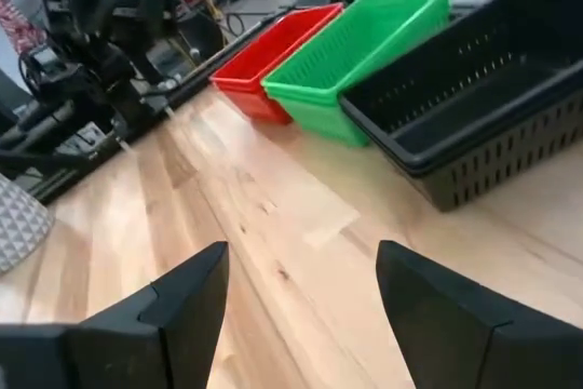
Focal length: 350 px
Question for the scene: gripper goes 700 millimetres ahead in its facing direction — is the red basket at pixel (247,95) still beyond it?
no
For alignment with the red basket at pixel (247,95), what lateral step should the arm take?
left by 38 millimetres
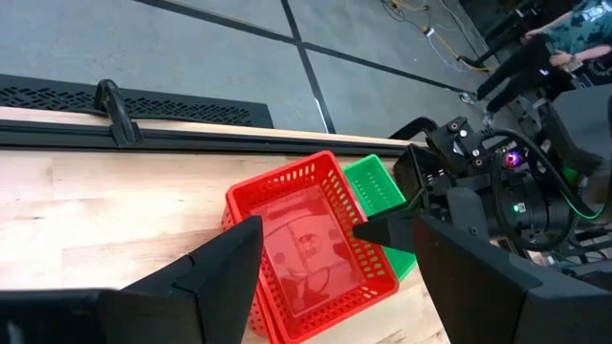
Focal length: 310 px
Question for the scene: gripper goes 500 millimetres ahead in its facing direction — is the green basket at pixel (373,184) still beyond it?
no
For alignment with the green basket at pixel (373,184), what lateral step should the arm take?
right by 87 millimetres
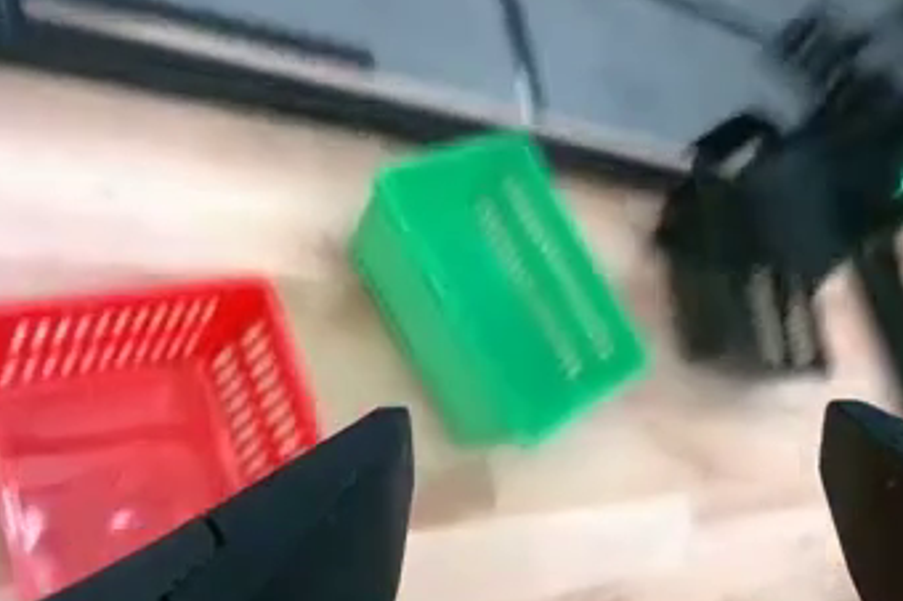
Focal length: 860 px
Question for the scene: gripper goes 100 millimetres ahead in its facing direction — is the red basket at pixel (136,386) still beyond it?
yes
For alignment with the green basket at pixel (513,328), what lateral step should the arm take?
left by 25 millimetres
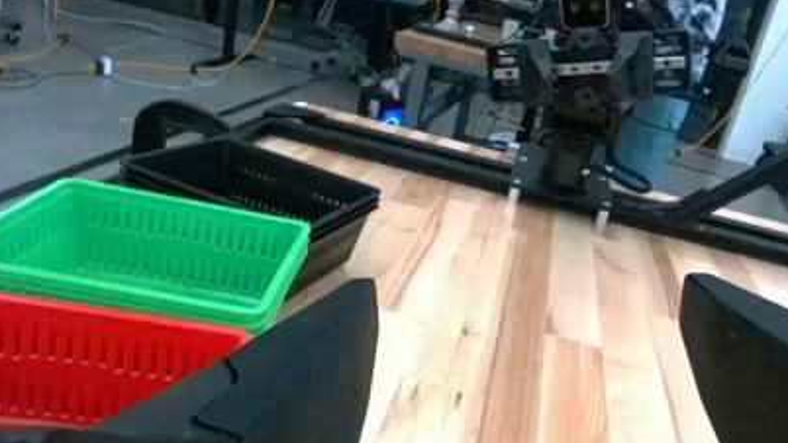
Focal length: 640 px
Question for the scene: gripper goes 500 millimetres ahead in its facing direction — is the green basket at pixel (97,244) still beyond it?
no
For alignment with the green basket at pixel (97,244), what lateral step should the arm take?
left by 251 millimetres
